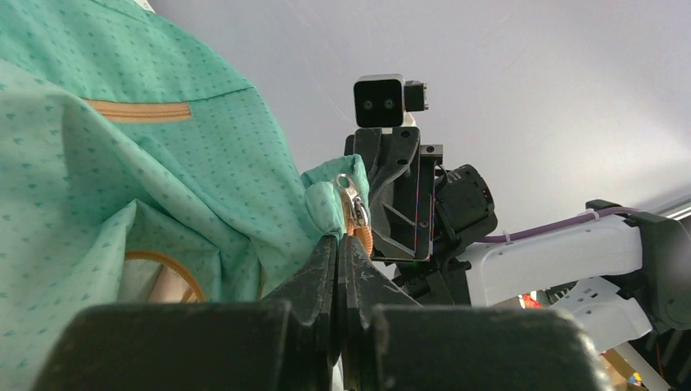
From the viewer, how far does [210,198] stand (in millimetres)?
154

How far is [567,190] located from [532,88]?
0.864 ft

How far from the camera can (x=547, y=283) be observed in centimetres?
35.6

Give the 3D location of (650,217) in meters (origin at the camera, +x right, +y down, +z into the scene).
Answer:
(0.301, 0.018, 0.343)

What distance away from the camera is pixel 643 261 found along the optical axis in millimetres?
347

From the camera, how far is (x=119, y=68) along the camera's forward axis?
0.18 meters

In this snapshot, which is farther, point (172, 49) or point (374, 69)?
point (374, 69)

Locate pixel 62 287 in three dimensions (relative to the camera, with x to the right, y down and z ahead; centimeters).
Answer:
(-9.7, 3.0, 11.8)

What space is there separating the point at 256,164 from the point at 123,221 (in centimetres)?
6.1

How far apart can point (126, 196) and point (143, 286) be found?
46mm

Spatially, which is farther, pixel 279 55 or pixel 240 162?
pixel 279 55

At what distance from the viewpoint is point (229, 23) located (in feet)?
1.34

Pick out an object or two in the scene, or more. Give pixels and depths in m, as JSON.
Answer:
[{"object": "orange zipper tape", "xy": [138, 110], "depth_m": 0.182}]

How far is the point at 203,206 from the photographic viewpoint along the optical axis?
150mm

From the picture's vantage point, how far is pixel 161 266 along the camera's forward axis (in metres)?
0.17

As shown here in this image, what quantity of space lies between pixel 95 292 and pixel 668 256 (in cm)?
45.2

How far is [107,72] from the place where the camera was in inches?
7.09

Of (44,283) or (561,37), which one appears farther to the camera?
(561,37)
